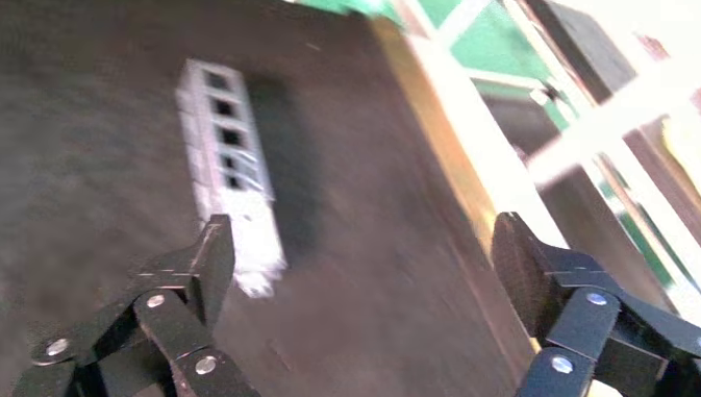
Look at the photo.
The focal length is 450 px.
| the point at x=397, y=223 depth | 12.3 in |
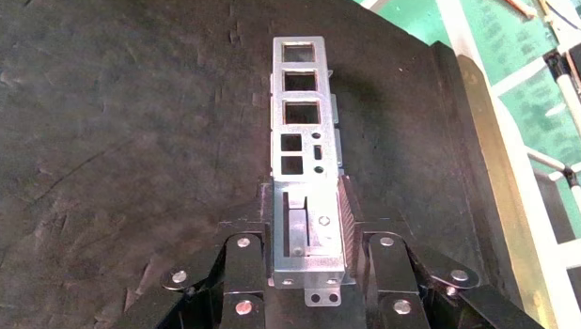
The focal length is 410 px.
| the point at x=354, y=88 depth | 10.7 in |
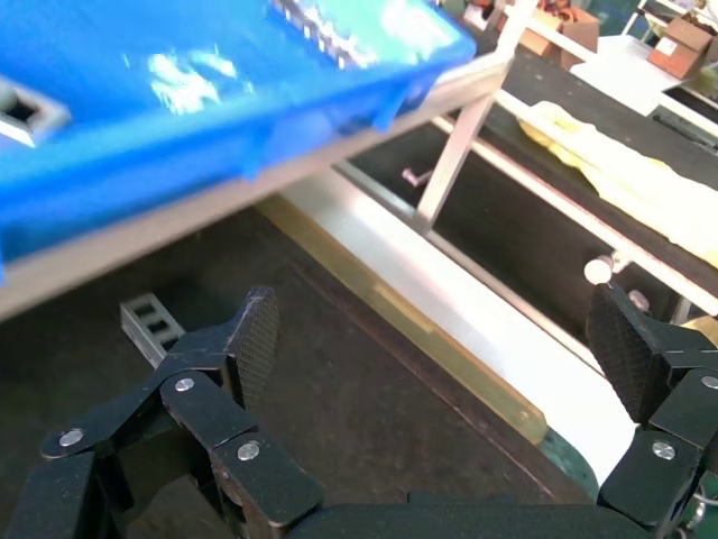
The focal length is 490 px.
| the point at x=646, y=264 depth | 34.6 in |
